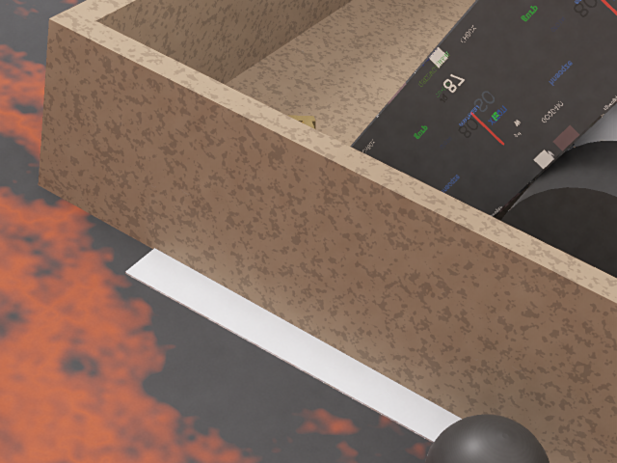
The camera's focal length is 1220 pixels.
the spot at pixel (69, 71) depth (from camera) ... 44 cm
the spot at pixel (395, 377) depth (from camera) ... 43 cm
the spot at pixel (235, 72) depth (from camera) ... 57 cm
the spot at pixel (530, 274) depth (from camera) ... 38 cm
